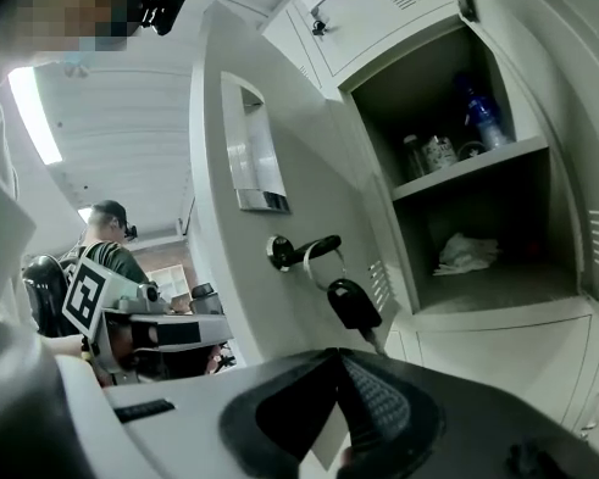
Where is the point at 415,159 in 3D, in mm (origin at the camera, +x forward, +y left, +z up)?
(421, -303, 227)

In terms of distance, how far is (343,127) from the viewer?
0.290m

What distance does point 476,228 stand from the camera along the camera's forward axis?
39.3cm

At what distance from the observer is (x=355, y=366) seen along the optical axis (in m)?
0.079

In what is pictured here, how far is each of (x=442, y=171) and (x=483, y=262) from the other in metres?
0.262

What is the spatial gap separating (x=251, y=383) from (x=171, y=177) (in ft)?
11.473

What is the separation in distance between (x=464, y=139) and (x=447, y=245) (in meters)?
0.301

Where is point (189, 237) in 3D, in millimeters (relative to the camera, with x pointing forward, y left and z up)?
(4118, 2546, 91)

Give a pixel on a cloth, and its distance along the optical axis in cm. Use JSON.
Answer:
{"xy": [461, 254], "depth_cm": 34.6}

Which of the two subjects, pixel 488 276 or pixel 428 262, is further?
pixel 428 262

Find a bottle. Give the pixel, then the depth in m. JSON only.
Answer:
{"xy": [482, 113], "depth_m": 0.234}

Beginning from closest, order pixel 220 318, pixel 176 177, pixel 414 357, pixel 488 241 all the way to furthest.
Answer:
pixel 220 318, pixel 414 357, pixel 488 241, pixel 176 177

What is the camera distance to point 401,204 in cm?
33.4

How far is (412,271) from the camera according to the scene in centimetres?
30.6

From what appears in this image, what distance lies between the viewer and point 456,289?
257mm

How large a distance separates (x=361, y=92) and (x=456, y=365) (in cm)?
51.7

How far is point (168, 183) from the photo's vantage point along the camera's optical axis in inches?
110.58

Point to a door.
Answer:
(269, 211)

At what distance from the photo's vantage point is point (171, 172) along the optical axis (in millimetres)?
2604

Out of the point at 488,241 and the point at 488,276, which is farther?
the point at 488,241
